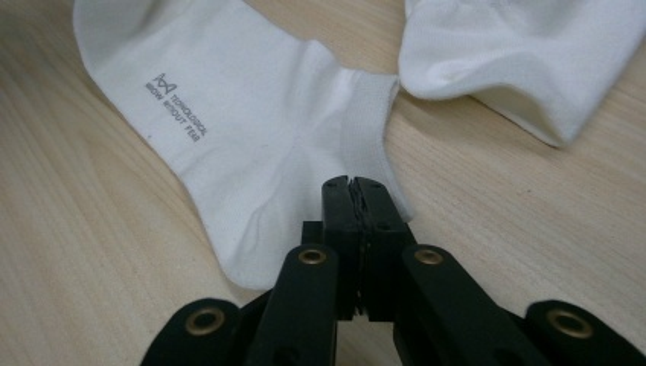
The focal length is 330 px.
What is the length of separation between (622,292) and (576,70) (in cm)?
7.7

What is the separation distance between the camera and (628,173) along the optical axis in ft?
0.372

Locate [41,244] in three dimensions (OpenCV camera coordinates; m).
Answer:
(-0.105, 0.023, 0.123)

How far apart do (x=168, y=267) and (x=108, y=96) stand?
8.9 cm

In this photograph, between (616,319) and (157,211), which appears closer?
(616,319)

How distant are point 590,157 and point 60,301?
0.192 metres

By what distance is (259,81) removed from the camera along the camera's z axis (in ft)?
0.457

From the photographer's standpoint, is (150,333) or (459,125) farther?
(459,125)

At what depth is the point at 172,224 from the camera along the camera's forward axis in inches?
4.79

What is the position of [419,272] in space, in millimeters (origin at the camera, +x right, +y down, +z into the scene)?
(19, 17, 64)

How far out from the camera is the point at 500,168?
11.9 cm

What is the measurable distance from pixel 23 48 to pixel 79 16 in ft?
0.167

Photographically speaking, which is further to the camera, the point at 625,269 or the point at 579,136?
the point at 579,136

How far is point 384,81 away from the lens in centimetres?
13.2

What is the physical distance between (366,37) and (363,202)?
100 mm

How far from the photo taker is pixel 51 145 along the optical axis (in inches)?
5.66

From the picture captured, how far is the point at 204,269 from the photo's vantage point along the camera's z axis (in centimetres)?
11.3

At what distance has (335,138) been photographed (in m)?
0.110

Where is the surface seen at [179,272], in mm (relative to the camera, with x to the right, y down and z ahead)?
(-49, 31, 114)

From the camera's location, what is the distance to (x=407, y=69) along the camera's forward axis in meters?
0.131

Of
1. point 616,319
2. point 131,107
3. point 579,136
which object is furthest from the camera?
point 131,107

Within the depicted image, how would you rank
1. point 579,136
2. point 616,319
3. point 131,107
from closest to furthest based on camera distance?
point 616,319
point 579,136
point 131,107

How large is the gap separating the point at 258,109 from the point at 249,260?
6.0 cm
